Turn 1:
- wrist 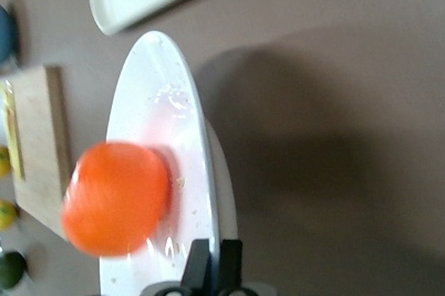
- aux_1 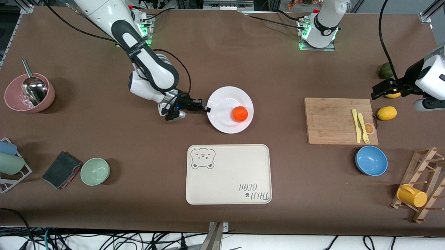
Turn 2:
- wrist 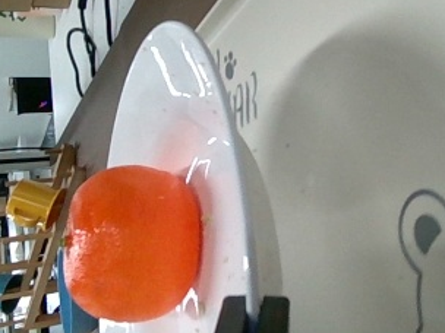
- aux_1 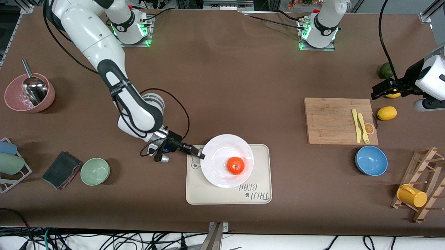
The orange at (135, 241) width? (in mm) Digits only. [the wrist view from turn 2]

58

